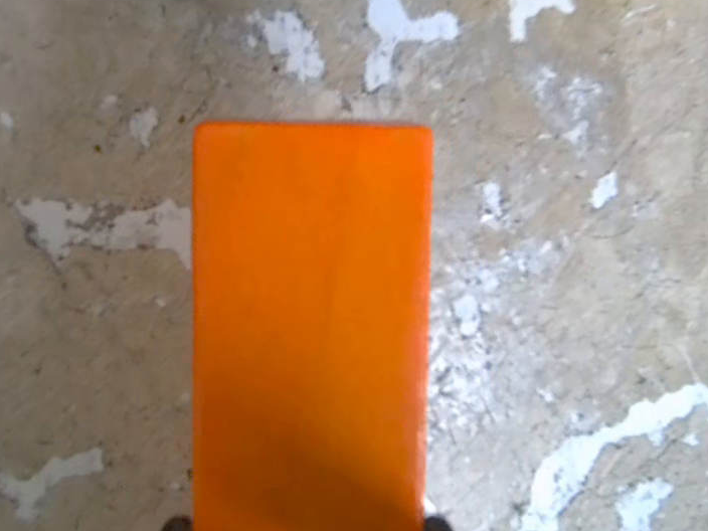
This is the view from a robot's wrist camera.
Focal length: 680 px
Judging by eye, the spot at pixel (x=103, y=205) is 10.8 centimetres from the camera.
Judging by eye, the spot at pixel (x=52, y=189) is 10.5 centimetres from the camera.
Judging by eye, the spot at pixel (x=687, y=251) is 15.8 centimetres from the camera.
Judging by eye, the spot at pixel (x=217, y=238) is 7.8 centimetres from the camera.
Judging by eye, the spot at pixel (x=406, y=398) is 8.4 centimetres from the camera.
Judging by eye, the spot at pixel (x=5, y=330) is 10.6 centimetres from the camera.
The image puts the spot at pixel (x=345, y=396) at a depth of 8.3 centimetres.
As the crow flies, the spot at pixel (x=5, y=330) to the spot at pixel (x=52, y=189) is 2.2 centimetres.
